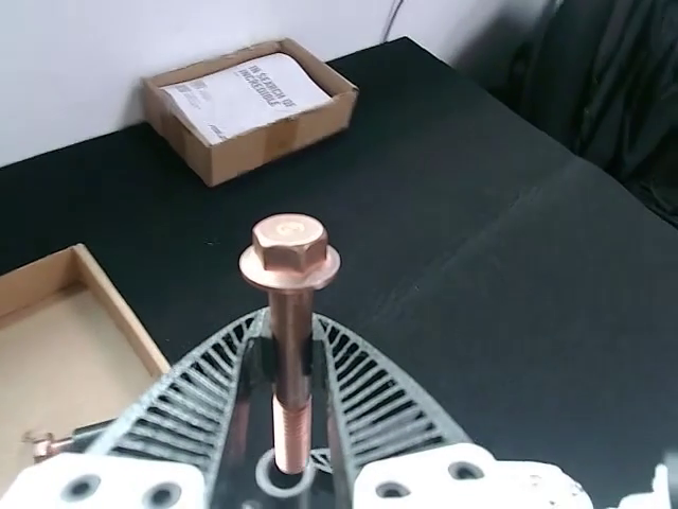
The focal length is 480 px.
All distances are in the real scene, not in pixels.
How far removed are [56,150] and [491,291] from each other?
1.729 feet

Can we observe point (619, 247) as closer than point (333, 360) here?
No

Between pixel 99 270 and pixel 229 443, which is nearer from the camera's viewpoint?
pixel 229 443

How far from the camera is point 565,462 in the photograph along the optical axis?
36.3cm

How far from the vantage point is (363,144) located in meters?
0.67

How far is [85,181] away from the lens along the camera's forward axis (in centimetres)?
54.5

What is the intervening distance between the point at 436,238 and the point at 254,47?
14.55 inches

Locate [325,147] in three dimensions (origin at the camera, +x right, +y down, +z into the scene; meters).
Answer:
(-0.020, -0.141, 0.656)

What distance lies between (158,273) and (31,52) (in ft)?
0.88

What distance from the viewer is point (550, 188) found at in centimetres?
64.6

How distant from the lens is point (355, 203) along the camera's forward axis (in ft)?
1.88

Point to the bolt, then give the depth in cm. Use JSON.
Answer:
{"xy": [288, 361], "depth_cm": 12.2}

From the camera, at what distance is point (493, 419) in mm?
383

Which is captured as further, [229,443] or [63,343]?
[63,343]

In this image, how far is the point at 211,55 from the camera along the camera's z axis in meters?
0.63

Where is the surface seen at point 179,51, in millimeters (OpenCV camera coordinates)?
(-199, -247, 596)

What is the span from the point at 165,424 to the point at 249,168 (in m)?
0.51

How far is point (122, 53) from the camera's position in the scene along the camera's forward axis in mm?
551
